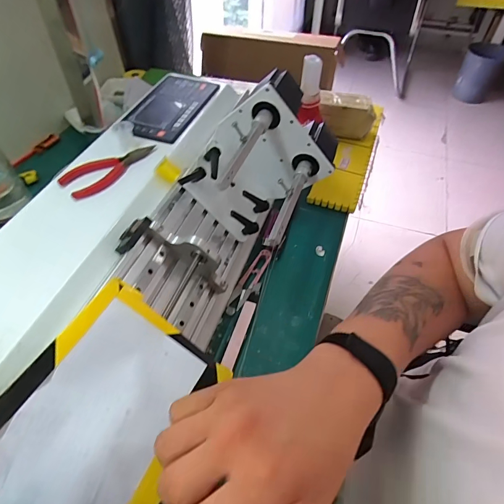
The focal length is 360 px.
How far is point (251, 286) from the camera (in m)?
0.501
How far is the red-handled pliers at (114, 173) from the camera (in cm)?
45.0
